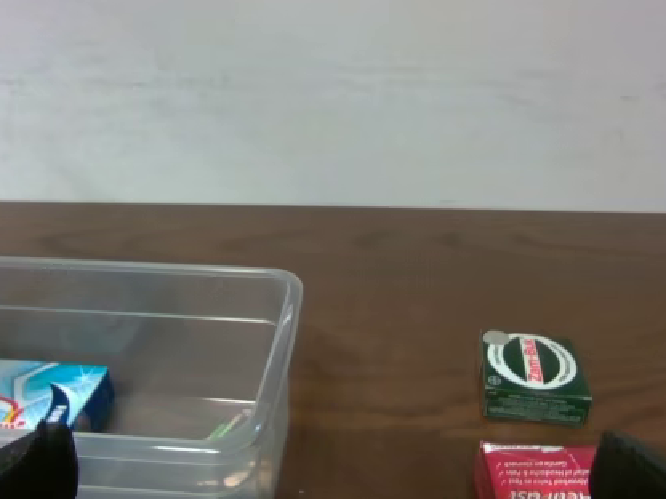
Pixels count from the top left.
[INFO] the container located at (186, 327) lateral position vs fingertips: 89 mm left.
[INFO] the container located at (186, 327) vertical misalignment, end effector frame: 84 mm down.
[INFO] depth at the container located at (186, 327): 312 mm.
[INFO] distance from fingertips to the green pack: 259 mm.
